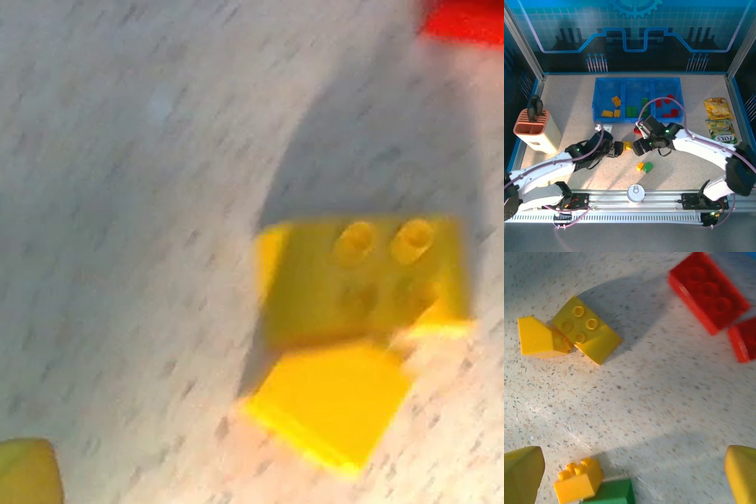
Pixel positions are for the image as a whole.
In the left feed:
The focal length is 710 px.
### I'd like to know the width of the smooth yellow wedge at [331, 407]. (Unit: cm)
I'd estimate 3.0 cm.

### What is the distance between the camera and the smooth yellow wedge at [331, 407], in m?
0.166 m, roughly.

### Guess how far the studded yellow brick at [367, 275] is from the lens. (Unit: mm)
Roughly 188 mm.

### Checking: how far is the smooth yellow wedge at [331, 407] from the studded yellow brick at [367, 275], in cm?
About 3.8 cm.

